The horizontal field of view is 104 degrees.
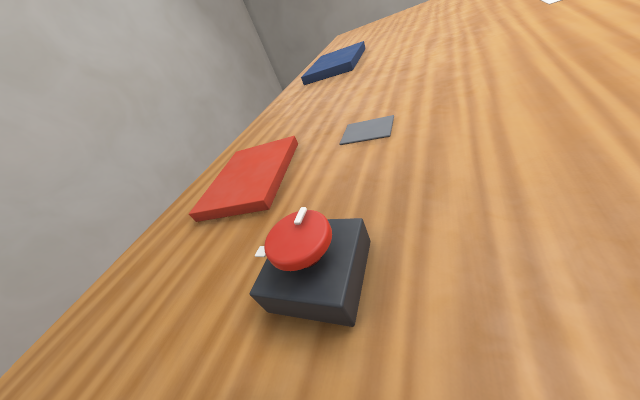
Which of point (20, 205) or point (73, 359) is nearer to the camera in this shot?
point (73, 359)

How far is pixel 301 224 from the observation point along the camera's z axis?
0.882 feet

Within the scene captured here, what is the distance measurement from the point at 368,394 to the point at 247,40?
10.611ft

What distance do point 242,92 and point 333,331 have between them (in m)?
2.762

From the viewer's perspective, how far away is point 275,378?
0.240 m

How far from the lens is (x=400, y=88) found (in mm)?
665

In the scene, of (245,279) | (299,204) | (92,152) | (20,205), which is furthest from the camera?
(92,152)

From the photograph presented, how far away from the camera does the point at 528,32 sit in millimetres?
641

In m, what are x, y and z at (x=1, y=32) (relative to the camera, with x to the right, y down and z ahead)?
(-1.482, -0.779, 1.163)

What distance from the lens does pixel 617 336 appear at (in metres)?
0.180

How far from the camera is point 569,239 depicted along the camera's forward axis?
0.240m

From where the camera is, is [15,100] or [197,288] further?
[15,100]

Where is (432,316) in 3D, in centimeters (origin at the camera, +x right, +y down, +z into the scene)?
(10.5, 10.8, 23.2)

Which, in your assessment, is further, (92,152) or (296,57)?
(296,57)

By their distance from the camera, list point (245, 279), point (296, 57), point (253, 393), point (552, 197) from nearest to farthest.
point (253, 393), point (552, 197), point (245, 279), point (296, 57)

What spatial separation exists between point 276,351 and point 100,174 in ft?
5.769

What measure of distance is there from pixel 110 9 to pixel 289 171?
1.970m

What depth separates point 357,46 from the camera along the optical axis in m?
1.097

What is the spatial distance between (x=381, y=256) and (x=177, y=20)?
2.537m

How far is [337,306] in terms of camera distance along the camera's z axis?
22.5 centimetres

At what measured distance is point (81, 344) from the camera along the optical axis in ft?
1.213

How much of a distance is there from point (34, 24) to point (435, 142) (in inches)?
78.71

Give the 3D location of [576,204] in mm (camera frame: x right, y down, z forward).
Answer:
(270, 5, 263)
